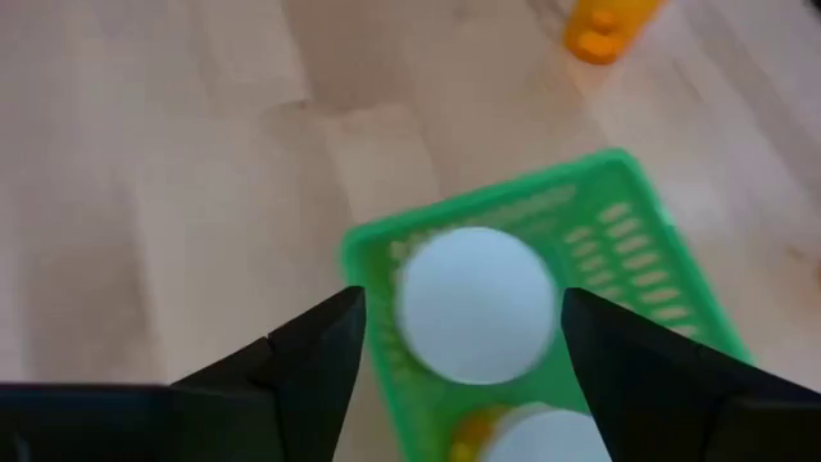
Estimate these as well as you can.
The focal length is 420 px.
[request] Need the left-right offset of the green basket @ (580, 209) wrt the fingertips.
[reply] Right 6 cm.
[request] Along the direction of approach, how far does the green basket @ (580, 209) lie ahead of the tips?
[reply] 7 cm.
